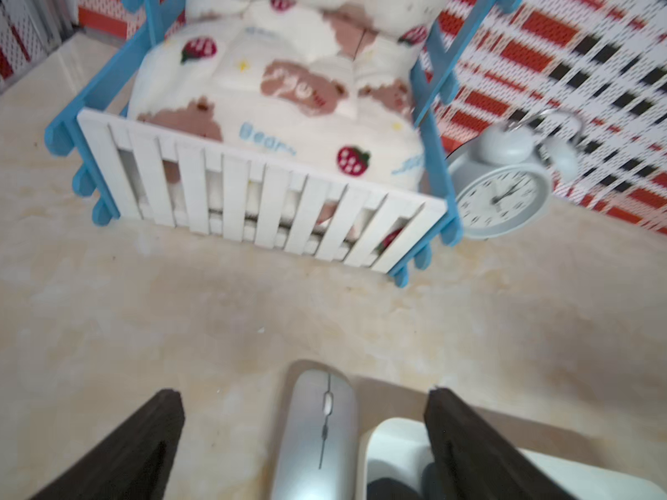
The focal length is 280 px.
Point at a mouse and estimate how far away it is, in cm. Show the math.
Position in the image: (315, 469)
Edge pixels: (283, 433), (357, 439)
Size in pixels = √((357 − 283)² + (439 − 433)²) = 74 px
True size ≈ 5.5 cm
Depth = focal length × true size ÷ size in pixels = 280 × 5.5 ÷ 74 = 20.8 cm
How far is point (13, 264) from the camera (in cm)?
22.4
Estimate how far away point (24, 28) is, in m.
0.365
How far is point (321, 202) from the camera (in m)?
0.225
